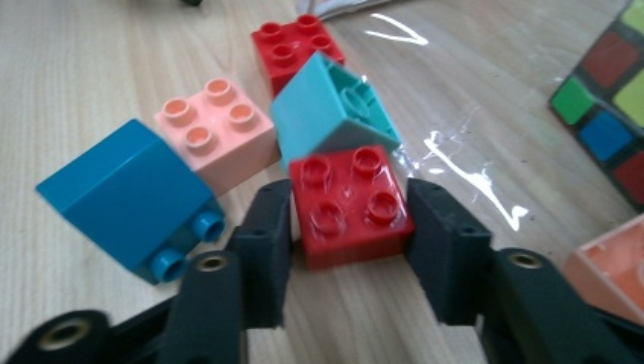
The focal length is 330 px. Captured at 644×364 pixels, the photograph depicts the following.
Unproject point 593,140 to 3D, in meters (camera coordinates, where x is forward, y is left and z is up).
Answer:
(0.124, -0.103, 0.016)

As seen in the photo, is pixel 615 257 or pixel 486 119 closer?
pixel 615 257

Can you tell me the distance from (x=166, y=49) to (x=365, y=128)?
0.13 meters

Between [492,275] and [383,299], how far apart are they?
43 mm

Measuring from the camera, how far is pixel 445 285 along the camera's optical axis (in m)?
0.07

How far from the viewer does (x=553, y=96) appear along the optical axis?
0.453 ft

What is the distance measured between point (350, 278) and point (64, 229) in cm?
9.9

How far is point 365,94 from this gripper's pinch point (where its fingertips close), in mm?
42

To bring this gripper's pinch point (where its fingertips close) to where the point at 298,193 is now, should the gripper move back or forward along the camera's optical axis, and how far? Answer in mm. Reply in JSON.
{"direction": "back", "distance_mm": 25}

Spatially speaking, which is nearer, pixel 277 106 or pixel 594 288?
pixel 594 288

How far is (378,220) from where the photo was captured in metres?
0.08

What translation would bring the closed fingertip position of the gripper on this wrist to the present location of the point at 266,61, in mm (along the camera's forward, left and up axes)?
(19, 31, 54)

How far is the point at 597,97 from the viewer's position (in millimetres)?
120

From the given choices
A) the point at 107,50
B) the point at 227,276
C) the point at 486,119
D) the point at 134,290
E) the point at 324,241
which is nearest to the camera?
the point at 227,276

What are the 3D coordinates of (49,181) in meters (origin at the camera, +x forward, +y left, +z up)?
(0.086, 0.071, 0.000)

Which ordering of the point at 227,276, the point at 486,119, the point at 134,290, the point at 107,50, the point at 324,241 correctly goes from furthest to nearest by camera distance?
1. the point at 107,50
2. the point at 486,119
3. the point at 134,290
4. the point at 324,241
5. the point at 227,276

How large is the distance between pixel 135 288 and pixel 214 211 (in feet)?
0.11

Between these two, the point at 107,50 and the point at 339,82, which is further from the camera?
the point at 107,50

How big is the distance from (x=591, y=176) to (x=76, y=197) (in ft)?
0.55

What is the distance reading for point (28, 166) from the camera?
12.8 centimetres

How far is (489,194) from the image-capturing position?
0.12 metres

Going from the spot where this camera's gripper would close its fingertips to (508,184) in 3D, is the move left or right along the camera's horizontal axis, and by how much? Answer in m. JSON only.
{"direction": "right", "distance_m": 0.060}

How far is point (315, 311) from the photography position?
0.10 meters

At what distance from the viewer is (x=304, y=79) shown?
11.1 cm

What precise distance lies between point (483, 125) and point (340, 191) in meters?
0.08

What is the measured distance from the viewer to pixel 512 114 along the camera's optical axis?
13.9cm

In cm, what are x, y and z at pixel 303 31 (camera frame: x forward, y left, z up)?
(13.8, 0.8, 6.3)
